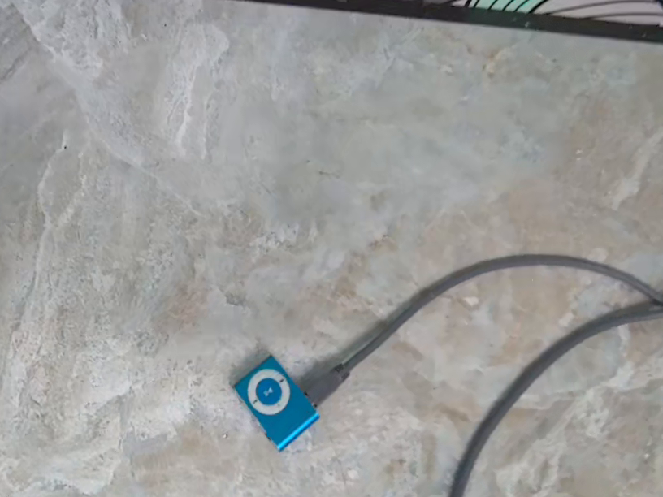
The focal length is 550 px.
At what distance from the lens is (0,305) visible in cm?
29.8

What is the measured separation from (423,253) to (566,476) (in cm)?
13.6

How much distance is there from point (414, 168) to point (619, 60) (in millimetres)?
183

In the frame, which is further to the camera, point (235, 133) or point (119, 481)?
point (235, 133)

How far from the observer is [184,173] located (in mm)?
361

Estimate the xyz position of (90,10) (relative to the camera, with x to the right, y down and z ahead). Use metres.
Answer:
(-0.191, -0.177, 0.413)

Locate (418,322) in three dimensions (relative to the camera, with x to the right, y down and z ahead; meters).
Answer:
(0.048, 0.042, 0.344)

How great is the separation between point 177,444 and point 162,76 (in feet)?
0.82

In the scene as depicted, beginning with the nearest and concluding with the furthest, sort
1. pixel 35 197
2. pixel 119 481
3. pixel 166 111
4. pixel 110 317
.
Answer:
pixel 119 481 → pixel 110 317 → pixel 35 197 → pixel 166 111

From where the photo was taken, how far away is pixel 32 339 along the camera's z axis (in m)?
0.29

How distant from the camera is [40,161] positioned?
1.136 feet

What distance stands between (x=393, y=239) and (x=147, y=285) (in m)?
0.16

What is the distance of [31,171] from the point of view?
13.45 inches

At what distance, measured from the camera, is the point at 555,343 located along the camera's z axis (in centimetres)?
35.4

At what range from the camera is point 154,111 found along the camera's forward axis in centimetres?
38.0

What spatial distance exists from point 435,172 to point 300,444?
0.640 feet

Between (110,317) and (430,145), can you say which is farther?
(430,145)

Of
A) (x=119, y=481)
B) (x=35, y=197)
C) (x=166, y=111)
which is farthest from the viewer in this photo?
(x=166, y=111)

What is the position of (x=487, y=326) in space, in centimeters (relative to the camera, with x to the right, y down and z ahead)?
(8.7, 4.5, 35.1)

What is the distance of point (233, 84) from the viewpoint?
40.2 cm

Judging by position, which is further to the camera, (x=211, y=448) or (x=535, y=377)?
(x=535, y=377)

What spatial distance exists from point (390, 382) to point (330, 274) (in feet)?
0.23

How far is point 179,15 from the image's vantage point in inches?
16.77
